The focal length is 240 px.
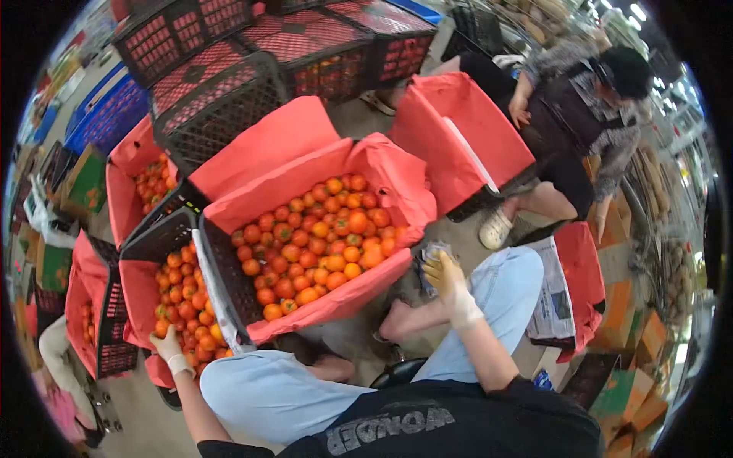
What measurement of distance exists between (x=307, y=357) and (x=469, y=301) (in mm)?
484

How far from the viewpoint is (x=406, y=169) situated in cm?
61.3

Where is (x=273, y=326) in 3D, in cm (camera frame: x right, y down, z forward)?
(-18.9, 18.8, 44.0)

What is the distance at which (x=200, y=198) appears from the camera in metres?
0.612

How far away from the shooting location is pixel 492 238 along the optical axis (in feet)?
2.617

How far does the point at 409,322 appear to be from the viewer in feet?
1.935

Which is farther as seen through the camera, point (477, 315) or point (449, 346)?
point (449, 346)

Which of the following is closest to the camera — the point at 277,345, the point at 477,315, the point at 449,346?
the point at 477,315

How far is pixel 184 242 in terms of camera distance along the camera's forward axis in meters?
0.617

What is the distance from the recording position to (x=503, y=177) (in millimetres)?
837

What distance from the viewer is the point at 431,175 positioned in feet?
2.603

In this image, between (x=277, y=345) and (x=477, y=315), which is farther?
(x=277, y=345)

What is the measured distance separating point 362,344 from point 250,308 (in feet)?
1.311

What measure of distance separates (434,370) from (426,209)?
0.451 meters

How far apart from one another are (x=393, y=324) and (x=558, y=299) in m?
0.593

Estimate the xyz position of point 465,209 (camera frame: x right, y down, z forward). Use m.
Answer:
(0.361, -0.093, 0.779)

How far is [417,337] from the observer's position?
2.439 feet

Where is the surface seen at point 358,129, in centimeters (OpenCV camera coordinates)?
(-2.5, -49.7, 101.6)

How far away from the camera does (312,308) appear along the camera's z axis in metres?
0.465

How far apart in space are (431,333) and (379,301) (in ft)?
0.718

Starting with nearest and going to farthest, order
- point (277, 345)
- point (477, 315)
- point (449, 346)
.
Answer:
point (477, 315) → point (449, 346) → point (277, 345)

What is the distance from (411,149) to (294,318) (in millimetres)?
697
